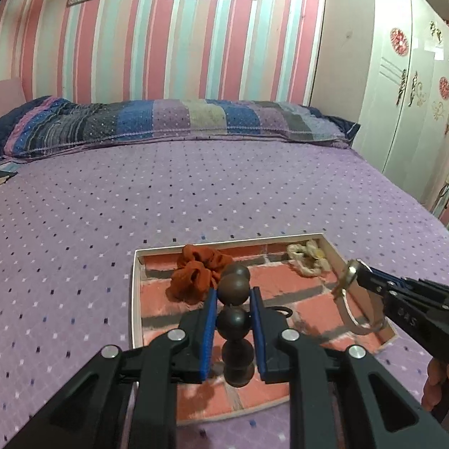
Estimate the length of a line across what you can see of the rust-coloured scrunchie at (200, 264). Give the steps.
Physical size ≈ 8.3 cm
Opposite edges: (186, 302), (210, 248)
Apparent size = √((210 − 186)² + (302 − 248)²) = 59 px
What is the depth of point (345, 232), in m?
0.458
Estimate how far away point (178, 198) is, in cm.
48.4
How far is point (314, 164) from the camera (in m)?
0.785
